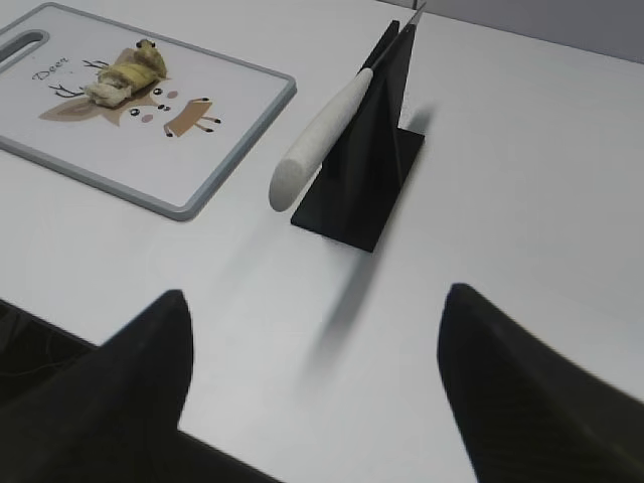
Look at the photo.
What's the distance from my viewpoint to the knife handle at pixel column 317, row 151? Approximately 11.5 inches.
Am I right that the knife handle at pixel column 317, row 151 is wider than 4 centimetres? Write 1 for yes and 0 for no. 0
